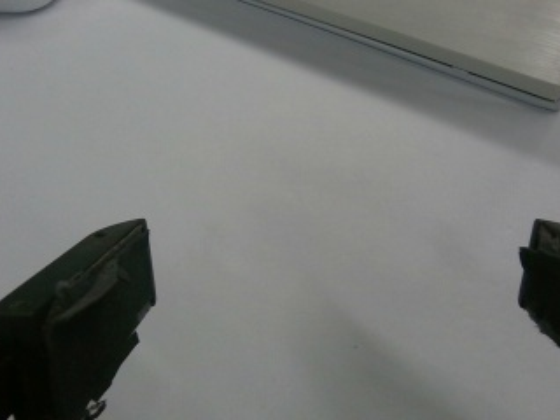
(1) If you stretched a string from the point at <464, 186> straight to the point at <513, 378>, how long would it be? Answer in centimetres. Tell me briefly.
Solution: approx 8.9cm
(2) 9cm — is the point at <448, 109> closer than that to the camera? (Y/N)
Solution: N
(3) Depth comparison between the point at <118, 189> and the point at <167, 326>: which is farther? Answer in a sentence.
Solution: I think the point at <118, 189>.
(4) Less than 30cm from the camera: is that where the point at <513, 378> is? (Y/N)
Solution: Y
